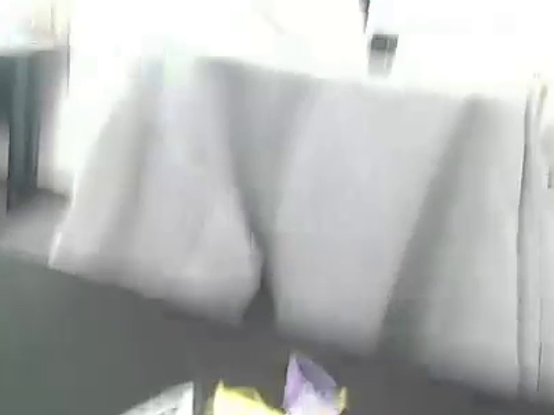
**For this image, determine the depth of point (183, 316).**
0.431 m.

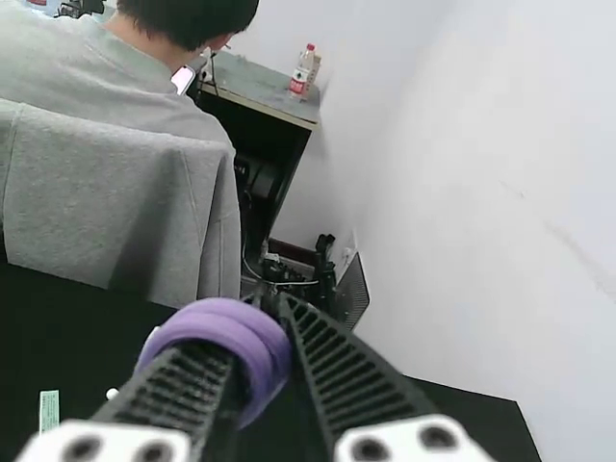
**For this image, determine the depth of point (67, 151).**
0.527 m.

